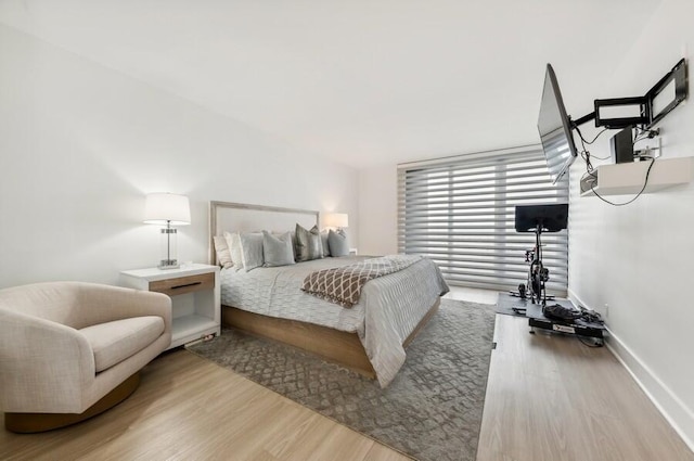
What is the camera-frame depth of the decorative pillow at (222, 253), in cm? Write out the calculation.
Edge pixels: (217, 235), (225, 268)
Actual size parallel to the image plane ≈ 39.7 cm
Size in pixels = √((225 - 217)² + (268 - 235)²) = 34 px
Focal length ≈ 260 px
Distance from the camera = focal length · actual size / size in pixels = 260 · 39.7 / 34 = 303.6 cm
